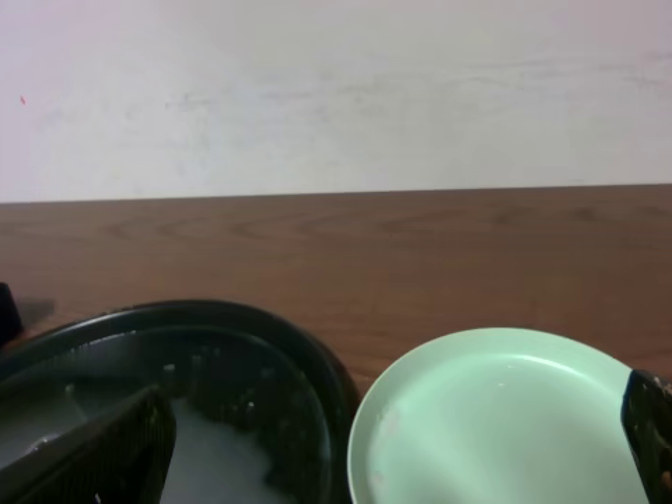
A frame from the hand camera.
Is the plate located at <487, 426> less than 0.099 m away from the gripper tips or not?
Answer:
no
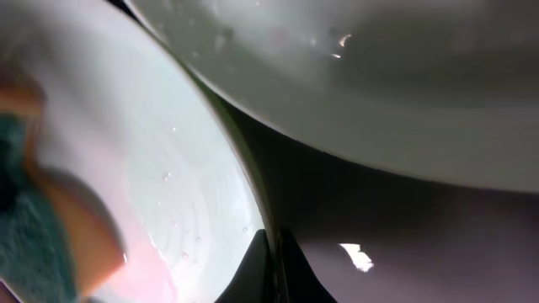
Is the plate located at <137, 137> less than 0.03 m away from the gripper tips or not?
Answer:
no
